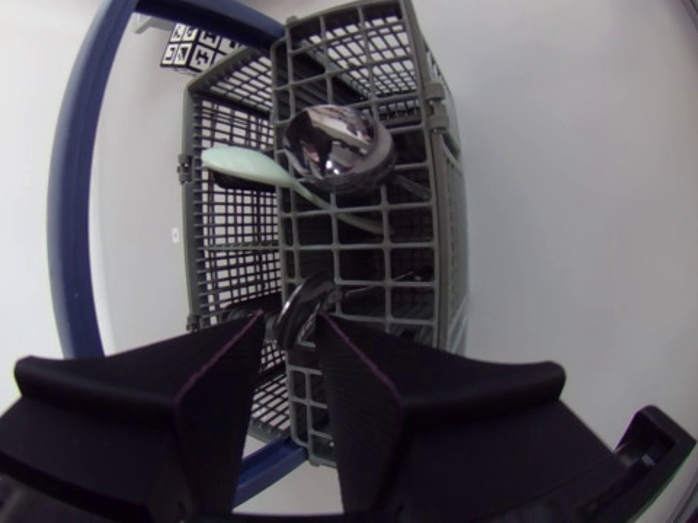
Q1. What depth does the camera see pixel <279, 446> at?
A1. 0.153 meters.

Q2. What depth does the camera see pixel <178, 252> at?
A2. 0.368 meters.

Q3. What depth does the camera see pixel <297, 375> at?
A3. 0.153 meters.

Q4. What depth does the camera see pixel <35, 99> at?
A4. 0.344 meters.

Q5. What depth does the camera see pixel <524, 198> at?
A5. 0.203 meters.

